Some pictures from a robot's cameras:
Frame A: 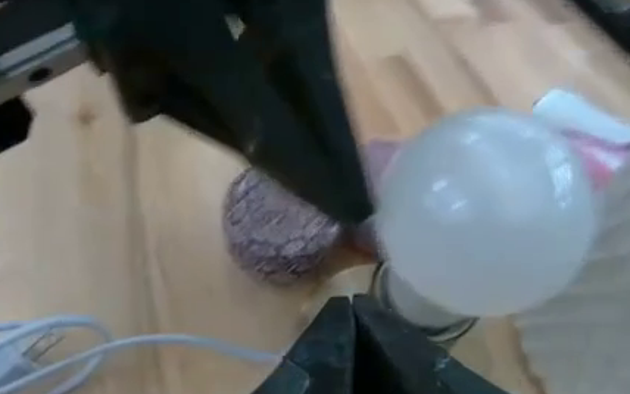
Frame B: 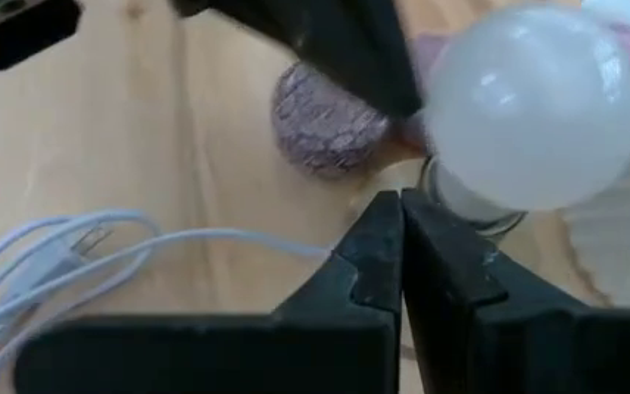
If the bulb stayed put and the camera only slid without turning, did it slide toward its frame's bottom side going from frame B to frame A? No
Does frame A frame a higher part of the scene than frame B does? Yes
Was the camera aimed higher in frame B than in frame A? No
